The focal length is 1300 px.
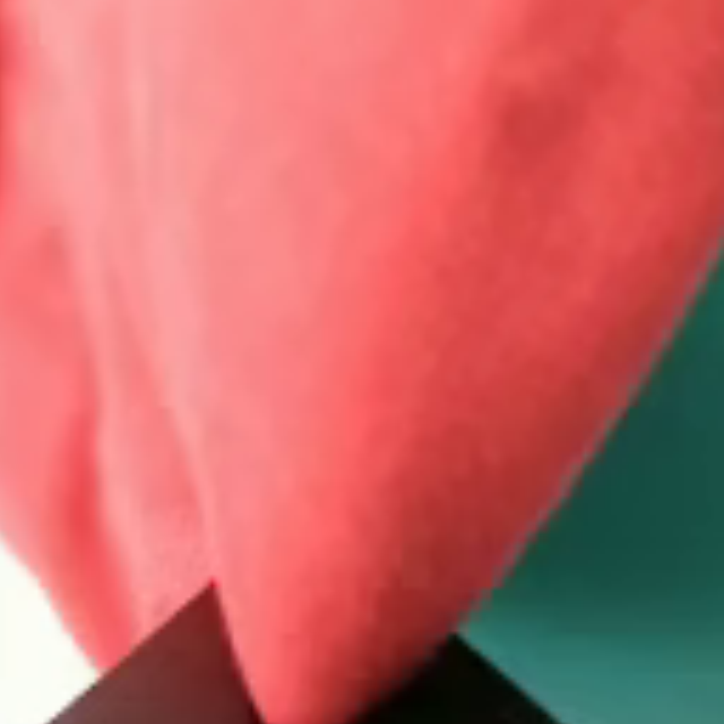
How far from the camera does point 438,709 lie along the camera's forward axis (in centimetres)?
12.1

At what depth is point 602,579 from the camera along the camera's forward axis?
22.4cm

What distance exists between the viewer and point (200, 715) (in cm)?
11.7

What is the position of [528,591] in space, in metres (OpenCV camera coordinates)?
(0.029, 0.041, 0.233)

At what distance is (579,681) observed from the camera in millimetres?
226

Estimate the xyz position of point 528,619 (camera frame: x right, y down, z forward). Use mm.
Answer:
(29, 45, 232)

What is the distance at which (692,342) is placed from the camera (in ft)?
0.69

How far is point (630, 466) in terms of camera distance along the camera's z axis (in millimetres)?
220

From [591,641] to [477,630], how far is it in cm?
2.4

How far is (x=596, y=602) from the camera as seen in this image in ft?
0.73

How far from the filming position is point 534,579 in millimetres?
232

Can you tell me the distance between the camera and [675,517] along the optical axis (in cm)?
21.5

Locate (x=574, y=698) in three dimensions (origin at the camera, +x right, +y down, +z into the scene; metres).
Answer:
(0.036, 0.058, 0.227)
